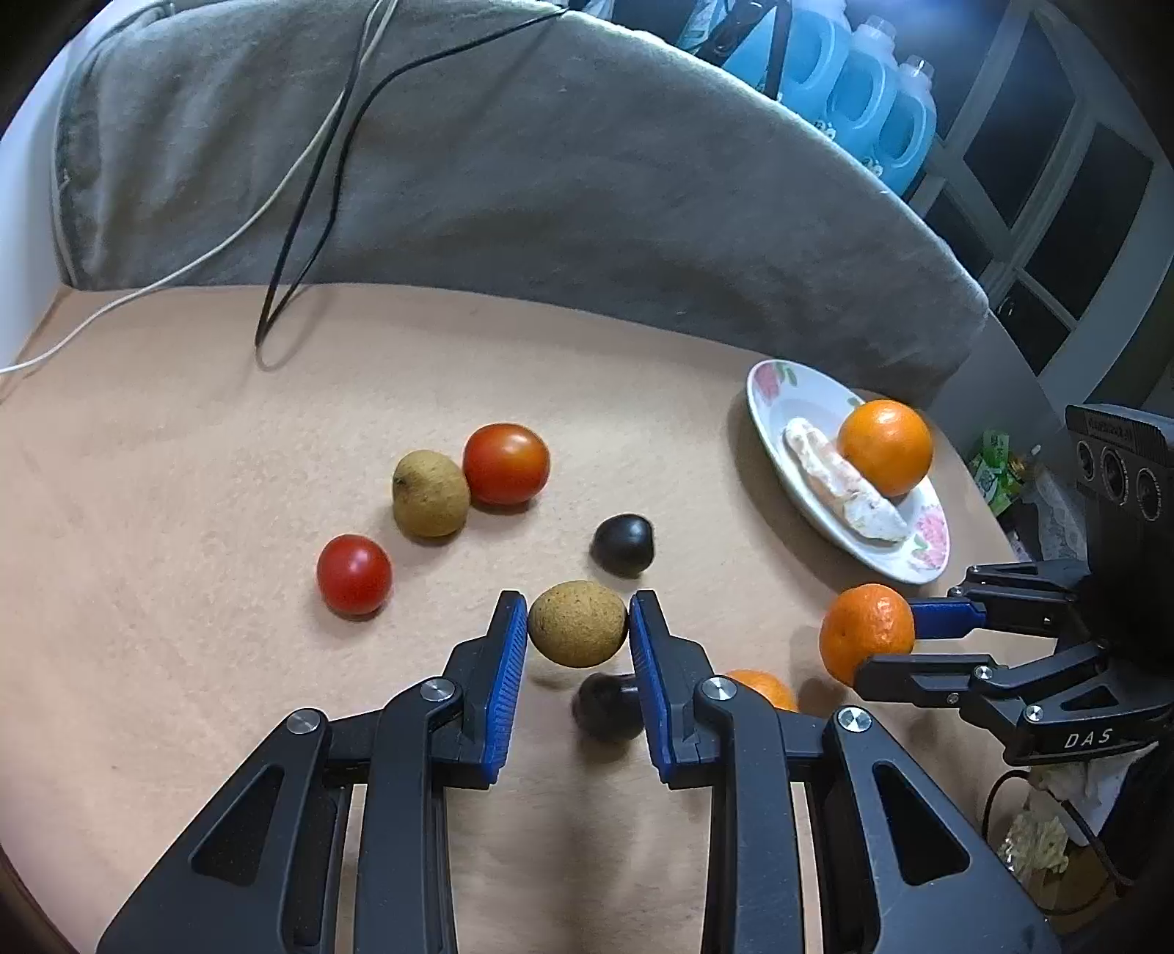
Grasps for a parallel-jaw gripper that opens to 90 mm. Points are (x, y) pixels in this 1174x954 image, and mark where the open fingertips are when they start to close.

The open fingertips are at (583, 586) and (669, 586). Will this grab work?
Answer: No

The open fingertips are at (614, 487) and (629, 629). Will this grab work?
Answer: Yes

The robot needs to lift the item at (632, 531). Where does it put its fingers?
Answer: [[575, 513], [666, 589]]

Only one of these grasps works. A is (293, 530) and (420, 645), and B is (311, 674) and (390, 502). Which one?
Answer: A

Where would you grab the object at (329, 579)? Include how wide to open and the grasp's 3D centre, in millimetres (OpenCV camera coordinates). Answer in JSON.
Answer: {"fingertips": [[299, 550], [415, 616]], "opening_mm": 46, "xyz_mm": [-72, 31, 130]}

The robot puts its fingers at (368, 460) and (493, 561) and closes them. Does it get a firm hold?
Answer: Yes

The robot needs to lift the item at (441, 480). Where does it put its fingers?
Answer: [[385, 437], [487, 586]]

